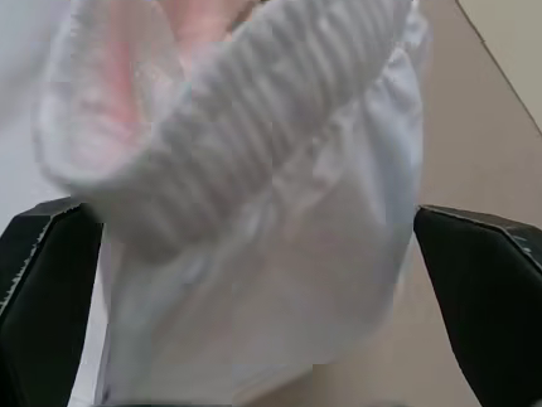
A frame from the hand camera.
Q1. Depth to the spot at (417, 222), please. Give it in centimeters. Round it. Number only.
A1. 9

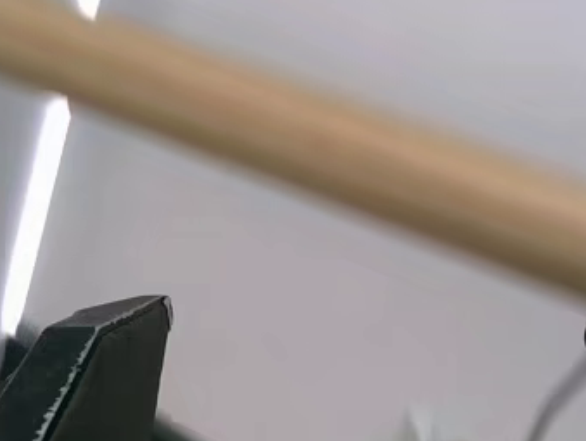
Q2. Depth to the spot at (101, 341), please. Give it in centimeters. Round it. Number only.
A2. 8

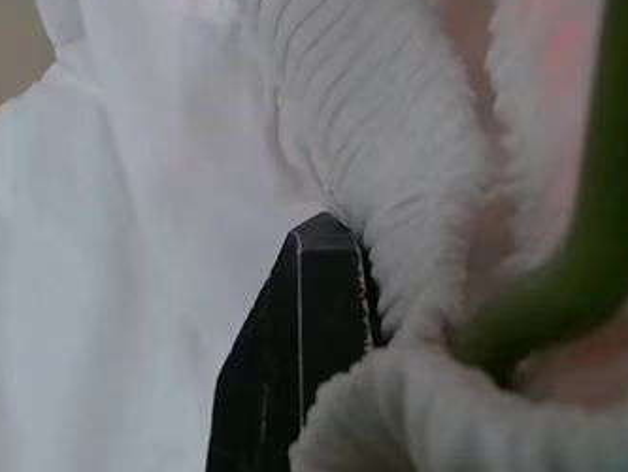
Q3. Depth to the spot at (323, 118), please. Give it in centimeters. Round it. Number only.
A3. 9

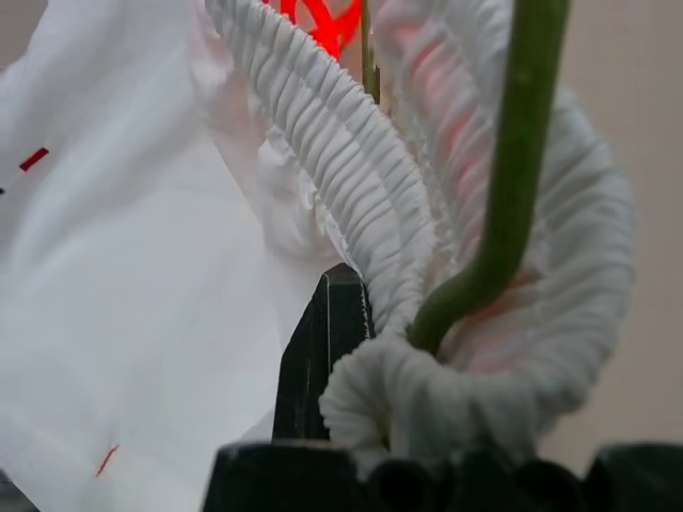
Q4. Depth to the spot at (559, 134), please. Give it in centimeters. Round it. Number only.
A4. 11

